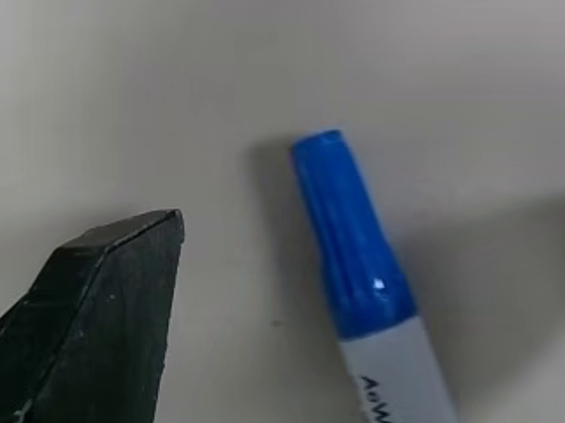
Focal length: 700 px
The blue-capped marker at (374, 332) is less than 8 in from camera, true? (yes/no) yes
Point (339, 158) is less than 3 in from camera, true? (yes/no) no
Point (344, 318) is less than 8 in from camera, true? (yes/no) yes
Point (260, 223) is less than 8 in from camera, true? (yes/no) yes
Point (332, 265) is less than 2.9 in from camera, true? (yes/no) no
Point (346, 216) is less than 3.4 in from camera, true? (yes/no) no
